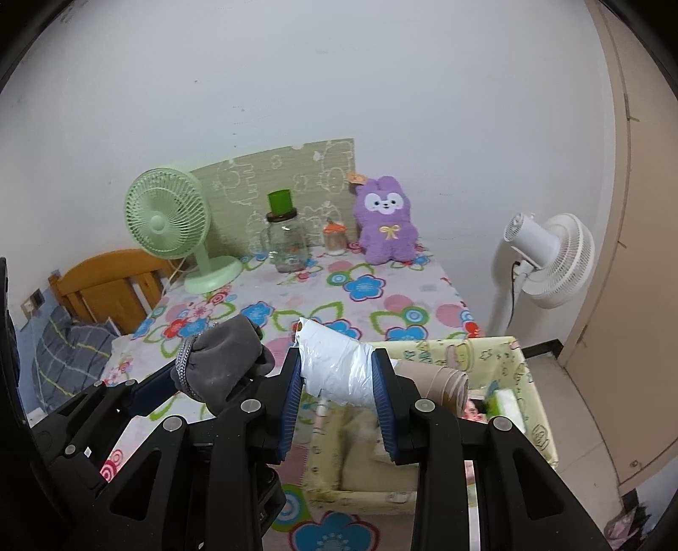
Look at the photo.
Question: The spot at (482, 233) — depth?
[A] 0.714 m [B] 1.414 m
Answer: [A] 0.714 m

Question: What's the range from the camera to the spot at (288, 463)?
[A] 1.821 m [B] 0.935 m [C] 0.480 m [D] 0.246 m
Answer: [D] 0.246 m

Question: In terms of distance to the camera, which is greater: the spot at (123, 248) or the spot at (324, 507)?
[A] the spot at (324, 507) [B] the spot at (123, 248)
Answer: [B] the spot at (123, 248)

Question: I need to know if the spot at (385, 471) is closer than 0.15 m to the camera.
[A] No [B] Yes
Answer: [A] No

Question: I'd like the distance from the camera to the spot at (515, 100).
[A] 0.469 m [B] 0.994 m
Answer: [A] 0.469 m

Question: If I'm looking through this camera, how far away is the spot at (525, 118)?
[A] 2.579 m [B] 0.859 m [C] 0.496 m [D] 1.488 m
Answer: [C] 0.496 m

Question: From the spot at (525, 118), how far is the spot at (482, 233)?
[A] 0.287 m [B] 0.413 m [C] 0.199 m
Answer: [B] 0.413 m

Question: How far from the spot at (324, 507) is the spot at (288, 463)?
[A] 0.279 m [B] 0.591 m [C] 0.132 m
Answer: [C] 0.132 m

